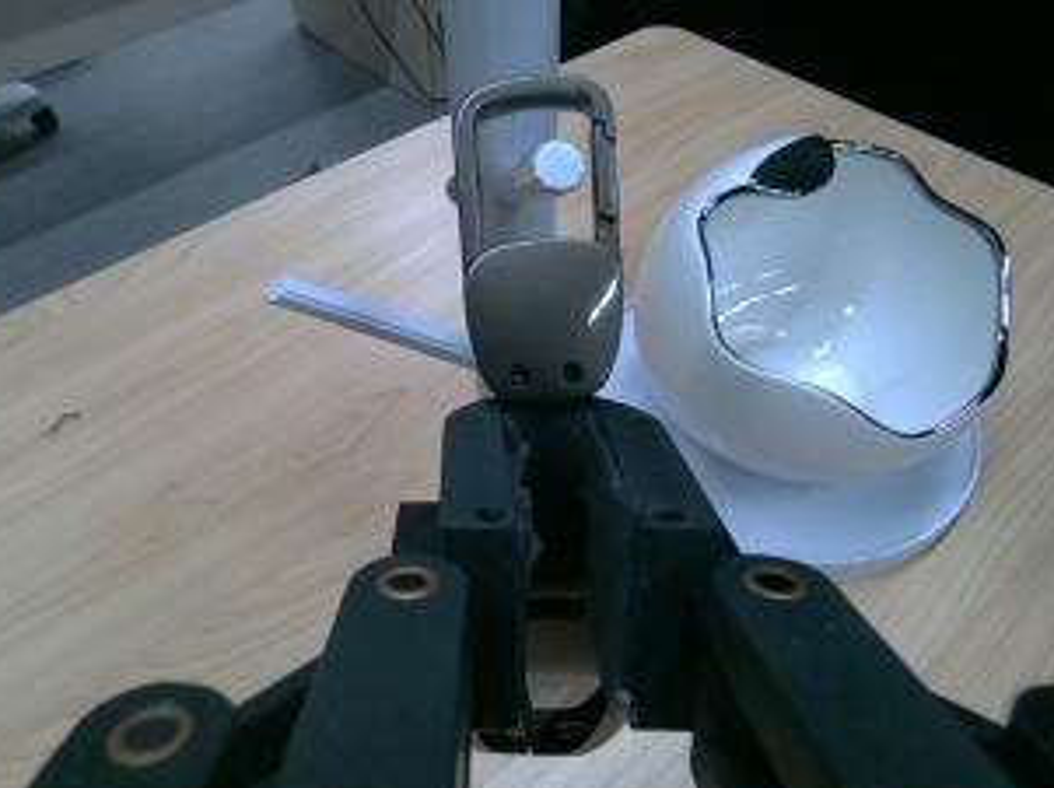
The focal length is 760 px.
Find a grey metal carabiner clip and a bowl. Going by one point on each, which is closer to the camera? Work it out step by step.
Grey metal carabiner clip: pixel (544, 288), depth: about 11.0 cm
Bowl: pixel (821, 299), depth: about 33.0 cm
Compare the depths: 11.0 < 33.0
Closer: grey metal carabiner clip
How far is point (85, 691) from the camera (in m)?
0.279
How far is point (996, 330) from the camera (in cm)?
27.4
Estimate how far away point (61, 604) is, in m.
0.302
